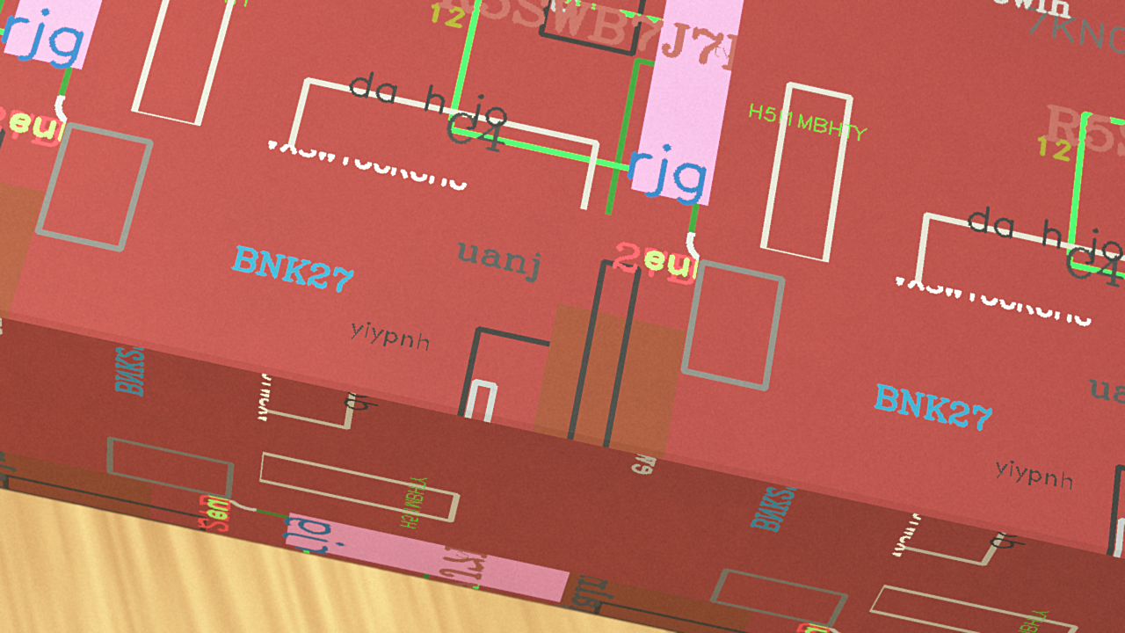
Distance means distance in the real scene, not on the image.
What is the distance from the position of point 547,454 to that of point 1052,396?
0.08 metres

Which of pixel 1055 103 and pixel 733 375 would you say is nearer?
pixel 733 375

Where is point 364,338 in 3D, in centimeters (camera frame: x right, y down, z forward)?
(-2.9, 0.3, 45.7)

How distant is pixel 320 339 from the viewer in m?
0.46

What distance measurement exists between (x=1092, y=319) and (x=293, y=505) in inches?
4.98

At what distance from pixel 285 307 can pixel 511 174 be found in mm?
41

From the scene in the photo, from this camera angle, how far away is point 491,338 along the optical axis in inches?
18.10

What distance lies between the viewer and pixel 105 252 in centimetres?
45.8

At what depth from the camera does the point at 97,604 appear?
0.50m

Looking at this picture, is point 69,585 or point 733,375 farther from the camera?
point 69,585

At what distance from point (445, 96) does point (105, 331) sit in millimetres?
65

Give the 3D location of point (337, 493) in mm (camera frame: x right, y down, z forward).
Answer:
(-35, 27, 483)

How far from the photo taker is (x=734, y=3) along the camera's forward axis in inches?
19.43

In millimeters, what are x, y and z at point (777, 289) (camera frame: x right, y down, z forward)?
(32, -4, 470)

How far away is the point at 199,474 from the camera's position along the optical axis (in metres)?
0.49

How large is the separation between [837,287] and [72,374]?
11.5cm

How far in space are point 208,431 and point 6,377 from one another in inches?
1.22

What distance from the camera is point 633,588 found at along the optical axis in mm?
495

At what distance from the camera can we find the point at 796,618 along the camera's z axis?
494mm

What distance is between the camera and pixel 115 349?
454mm
